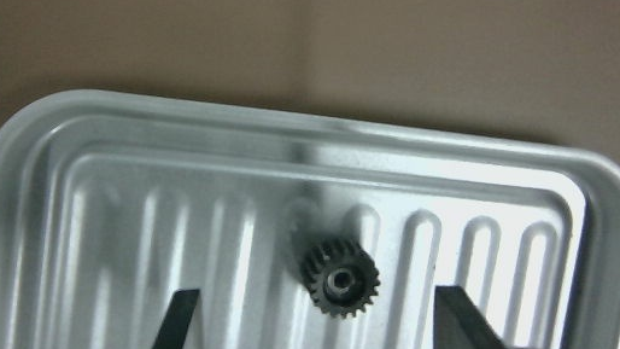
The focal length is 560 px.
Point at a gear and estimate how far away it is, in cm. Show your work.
Pixel: (340, 275)
Edge pixels: (323, 241), (358, 310)
Size in the image = sqrt((358 - 323)^2 + (310 - 241)^2) = 77 px
Actual size: about 2.2 cm
Distance from the camera = focal length * actual size / size in the image = 560 * 2.2 / 77 = 16.0 cm
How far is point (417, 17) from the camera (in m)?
0.173
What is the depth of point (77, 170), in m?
0.161
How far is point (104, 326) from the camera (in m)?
0.166
